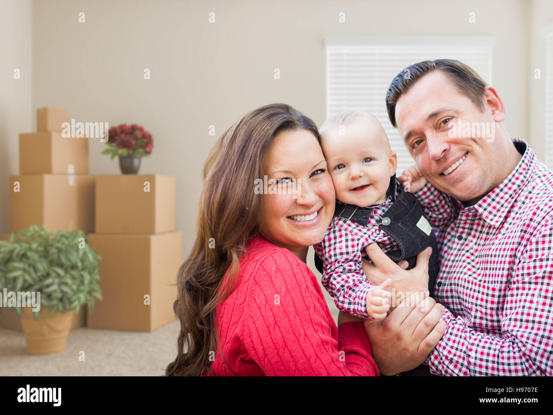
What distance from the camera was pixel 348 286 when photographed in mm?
1166

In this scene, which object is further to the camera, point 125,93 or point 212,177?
point 125,93

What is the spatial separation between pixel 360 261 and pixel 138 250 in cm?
297

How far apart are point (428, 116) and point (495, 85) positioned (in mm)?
3724

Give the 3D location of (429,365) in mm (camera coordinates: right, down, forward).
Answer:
(400, 413, 1141)

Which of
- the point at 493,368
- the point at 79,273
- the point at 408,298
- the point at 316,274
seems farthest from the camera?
the point at 316,274

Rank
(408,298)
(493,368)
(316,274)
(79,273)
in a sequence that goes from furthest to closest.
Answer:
(316,274) > (79,273) > (408,298) > (493,368)

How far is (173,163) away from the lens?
4620mm

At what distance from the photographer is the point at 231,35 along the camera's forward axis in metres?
4.53

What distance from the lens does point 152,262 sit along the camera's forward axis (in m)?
3.84

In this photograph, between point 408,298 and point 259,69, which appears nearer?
point 408,298

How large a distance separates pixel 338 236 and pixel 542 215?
1.66ft

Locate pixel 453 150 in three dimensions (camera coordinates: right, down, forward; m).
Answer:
(0.50, -0.16, 1.24)

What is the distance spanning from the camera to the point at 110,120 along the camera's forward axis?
181 inches

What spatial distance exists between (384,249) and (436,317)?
25 cm

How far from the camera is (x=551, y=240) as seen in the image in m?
0.98

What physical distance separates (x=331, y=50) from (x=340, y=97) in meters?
0.50

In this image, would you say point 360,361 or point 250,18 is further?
point 250,18

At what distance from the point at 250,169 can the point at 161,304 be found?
3.23 meters

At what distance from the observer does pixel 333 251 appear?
48.7 inches

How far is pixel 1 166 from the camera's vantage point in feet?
13.7

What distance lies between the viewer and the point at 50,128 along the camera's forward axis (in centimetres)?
391

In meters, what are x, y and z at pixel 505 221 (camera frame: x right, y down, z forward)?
(0.61, 0.04, 1.16)
